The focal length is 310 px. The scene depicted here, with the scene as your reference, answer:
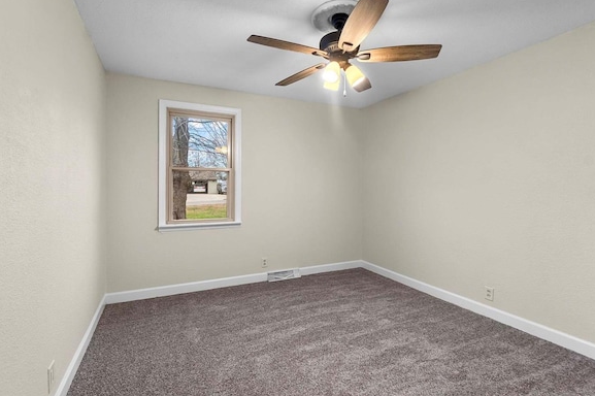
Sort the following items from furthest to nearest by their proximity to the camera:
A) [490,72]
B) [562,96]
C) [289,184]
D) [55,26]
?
[289,184]
[490,72]
[562,96]
[55,26]

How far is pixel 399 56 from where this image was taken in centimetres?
209

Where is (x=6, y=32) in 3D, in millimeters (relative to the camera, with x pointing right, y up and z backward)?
(-1082, 617, -1176)

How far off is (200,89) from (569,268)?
404cm

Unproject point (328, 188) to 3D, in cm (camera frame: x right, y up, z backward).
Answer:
(46, 15, -466)

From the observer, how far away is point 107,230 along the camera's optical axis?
345 centimetres

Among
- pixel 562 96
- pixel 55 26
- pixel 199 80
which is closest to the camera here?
pixel 55 26

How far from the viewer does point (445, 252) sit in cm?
351

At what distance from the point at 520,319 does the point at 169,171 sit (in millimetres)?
3881

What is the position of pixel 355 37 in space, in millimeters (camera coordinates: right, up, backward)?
(348, 963, -1855)

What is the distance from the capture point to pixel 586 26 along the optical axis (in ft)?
7.45

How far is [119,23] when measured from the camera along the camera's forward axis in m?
2.35

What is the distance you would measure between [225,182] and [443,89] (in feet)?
9.32

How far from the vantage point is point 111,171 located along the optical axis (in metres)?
3.44

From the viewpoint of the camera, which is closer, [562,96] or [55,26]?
[55,26]

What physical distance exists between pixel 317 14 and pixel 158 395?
2658mm

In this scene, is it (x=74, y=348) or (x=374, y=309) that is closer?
(x=74, y=348)

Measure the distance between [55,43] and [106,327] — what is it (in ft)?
7.65

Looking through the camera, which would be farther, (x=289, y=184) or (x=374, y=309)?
(x=289, y=184)

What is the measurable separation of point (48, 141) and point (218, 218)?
8.24 ft

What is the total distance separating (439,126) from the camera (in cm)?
353

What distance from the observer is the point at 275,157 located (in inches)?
168

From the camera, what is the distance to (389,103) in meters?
4.28
